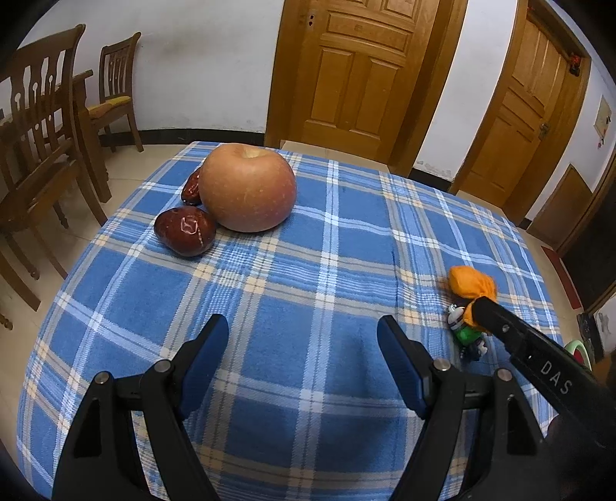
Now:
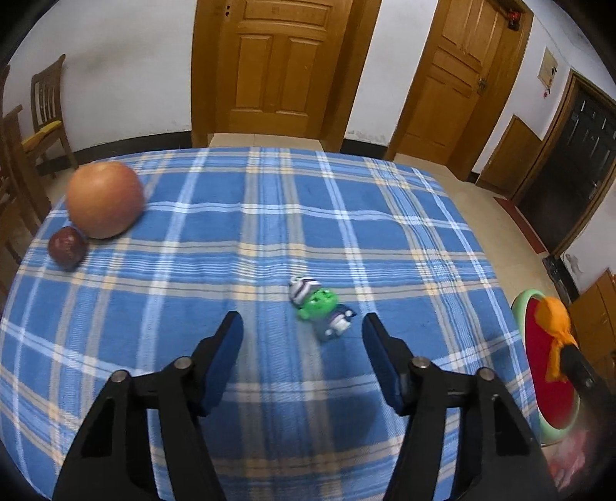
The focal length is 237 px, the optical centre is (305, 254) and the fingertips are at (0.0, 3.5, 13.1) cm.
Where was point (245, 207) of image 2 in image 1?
[395, 233]
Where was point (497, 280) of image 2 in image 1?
[559, 328]
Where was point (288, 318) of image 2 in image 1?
[444, 342]
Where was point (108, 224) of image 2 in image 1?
[265, 219]
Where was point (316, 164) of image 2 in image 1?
[437, 202]
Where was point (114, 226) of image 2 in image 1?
[268, 223]
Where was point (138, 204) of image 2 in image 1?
[292, 204]
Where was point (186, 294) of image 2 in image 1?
[358, 312]
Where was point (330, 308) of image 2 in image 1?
[477, 336]
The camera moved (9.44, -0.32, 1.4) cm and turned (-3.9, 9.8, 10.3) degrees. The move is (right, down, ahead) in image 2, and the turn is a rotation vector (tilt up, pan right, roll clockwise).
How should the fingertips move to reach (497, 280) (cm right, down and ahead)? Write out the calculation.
Same point in image 1: (559, 328)
Lens distortion: too large to triangulate
Estimated depth ≈ 20.4 cm
Right of the camera ≈ 22.0 cm
Down from the camera ≈ 3.0 cm
From the fingertips = (right, down, depth) - fingertips = (22.0, 3.0, 20.4) - (0.0, 3.5, 13.1) = (22.0, -0.5, 7.3) cm
Between the fingers? no
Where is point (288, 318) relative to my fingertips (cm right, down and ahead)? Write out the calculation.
Same point in image 1: (444, 342)
Lens distortion: too large to triangulate
Estimated depth ≈ 14.8 cm
Right of the camera = (x - centre x) × depth / focal length = (288 - 305) × 14.8 / 237 = -1.1 cm
Down from the camera = (y - centre y) × depth / focal length = (318 - 254) × 14.8 / 237 = 4.0 cm
From the fingertips = (right, down, depth) - fingertips = (-1.1, 4.0, 14.8) - (0.0, 3.5, 13.1) = (-1.1, 0.5, 1.7) cm
Between the fingers? no
